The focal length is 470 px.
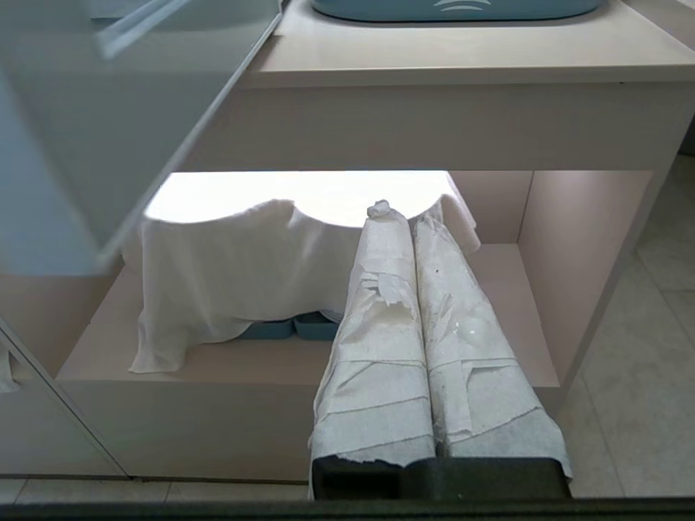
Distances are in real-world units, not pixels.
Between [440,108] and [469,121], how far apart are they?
3.2cm

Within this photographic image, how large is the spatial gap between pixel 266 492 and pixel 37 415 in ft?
1.511

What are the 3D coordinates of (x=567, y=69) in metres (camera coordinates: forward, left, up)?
(0.400, -0.192, 0.166)

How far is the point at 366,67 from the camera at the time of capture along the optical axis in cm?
41.8

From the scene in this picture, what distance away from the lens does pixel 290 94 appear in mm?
439

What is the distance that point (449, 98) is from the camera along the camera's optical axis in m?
0.429

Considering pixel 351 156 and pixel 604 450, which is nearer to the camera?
pixel 351 156

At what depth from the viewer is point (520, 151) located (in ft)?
1.525

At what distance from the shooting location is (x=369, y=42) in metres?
0.466

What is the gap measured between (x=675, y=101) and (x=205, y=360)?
2.427 feet

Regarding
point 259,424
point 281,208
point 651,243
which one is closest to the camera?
point 281,208

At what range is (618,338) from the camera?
1245 millimetres

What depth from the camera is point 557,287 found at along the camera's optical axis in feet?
2.427

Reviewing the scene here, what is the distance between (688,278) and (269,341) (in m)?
1.291

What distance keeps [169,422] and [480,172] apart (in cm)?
73.9

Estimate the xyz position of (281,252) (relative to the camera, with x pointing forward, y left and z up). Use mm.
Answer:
(714, 97, 12)

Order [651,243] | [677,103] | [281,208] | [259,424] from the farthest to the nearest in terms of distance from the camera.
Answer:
1. [651,243]
2. [259,424]
3. [281,208]
4. [677,103]

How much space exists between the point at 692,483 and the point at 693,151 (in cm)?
135.5

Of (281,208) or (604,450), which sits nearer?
(281,208)

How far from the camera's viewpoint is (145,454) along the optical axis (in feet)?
3.177

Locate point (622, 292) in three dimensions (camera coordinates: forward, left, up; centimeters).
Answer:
(134.1, -80.8, -9.4)

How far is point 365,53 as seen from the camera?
443mm

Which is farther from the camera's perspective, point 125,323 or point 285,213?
point 125,323
